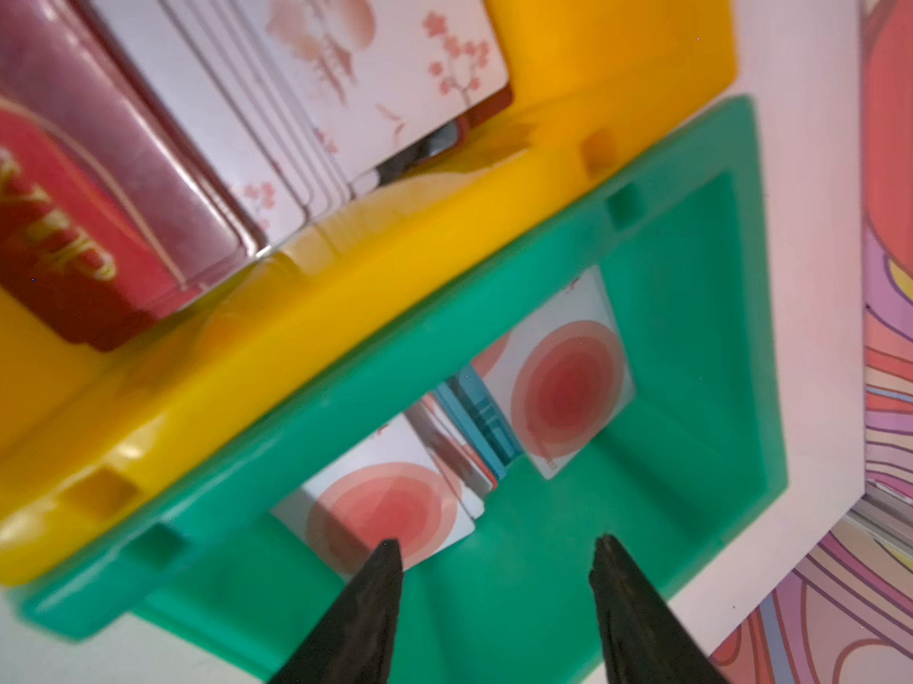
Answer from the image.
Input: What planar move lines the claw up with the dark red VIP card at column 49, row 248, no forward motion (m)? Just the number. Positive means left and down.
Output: (0.106, -0.065)
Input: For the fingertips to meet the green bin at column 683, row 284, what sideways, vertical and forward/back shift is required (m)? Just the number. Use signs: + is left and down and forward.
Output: (-0.052, -0.053, 0.039)
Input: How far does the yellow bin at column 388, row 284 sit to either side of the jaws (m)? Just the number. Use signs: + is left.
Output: 0.016
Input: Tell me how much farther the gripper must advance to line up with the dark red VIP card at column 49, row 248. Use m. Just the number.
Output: 0.030
